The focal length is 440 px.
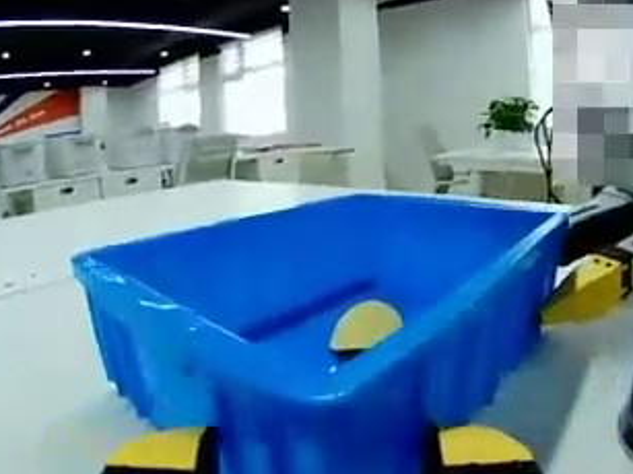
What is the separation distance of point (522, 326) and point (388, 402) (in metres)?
0.123

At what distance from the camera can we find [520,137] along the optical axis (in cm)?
242.1

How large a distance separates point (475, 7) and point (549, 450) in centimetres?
502.9

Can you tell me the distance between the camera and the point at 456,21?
168.27 inches

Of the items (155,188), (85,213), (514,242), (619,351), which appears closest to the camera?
(619,351)

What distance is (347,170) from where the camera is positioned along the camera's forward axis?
162.39 inches

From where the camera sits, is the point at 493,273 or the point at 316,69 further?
the point at 316,69

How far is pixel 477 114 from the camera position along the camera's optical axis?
4293 millimetres

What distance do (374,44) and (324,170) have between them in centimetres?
160.0

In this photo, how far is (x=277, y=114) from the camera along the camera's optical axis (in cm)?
528.9

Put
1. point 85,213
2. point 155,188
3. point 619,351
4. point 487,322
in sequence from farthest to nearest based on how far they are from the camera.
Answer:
1. point 155,188
2. point 85,213
3. point 619,351
4. point 487,322

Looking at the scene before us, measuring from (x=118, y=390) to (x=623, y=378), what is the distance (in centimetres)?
25.4

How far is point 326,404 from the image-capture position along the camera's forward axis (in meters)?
0.077

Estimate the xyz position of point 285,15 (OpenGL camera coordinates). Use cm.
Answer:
(-40.5, 285.0, -507.9)

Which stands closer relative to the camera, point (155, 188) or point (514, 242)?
point (514, 242)

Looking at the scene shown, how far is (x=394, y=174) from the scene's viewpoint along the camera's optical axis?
200.12 inches

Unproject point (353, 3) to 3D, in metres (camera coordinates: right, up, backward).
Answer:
(0.379, 2.391, -3.983)

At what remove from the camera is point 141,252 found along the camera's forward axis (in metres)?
0.204

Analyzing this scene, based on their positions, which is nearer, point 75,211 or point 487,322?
point 487,322

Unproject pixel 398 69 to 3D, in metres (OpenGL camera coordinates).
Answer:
(0.980, 1.988, -4.824)

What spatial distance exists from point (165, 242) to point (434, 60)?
16.248 ft

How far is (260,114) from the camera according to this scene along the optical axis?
5454 millimetres

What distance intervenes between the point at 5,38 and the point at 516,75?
20.534ft
